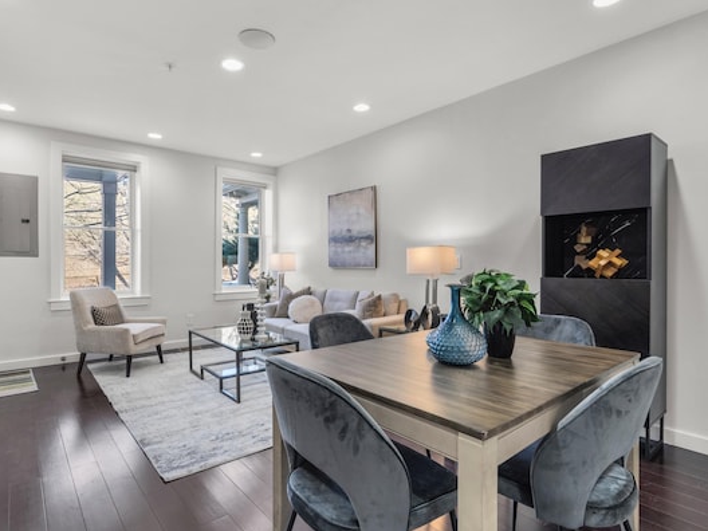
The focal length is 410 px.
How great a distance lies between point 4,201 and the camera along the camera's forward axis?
4.18 meters

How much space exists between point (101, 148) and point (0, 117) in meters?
0.96

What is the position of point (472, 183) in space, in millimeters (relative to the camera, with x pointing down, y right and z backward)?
(-768, 1098, -3891)

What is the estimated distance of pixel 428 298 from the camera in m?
4.16

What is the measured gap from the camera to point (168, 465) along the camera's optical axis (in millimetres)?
2289

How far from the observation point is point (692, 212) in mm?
2703

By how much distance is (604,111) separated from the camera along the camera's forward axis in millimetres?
3056

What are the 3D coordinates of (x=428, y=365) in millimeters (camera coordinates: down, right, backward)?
(373, 274, -1545)

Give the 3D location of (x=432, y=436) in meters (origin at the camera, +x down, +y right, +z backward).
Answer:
(0.44, 0.20, -1.07)

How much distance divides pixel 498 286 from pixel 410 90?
2630mm

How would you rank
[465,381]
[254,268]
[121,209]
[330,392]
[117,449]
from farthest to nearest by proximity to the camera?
[254,268] > [121,209] > [117,449] > [465,381] > [330,392]

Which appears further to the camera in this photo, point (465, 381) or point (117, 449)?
point (117, 449)

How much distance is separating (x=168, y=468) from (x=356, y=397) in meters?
1.61

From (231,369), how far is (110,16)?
300 cm

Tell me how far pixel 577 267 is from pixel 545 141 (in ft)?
3.44

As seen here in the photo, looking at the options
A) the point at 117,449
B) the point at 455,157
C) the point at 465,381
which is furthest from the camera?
the point at 455,157

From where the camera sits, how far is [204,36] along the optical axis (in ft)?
8.91

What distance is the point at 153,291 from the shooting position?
5195mm

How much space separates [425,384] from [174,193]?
16.5ft

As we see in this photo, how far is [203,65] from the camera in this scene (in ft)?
10.2

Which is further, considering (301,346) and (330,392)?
(301,346)

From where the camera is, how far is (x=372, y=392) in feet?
3.99

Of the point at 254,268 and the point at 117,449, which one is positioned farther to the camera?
the point at 254,268
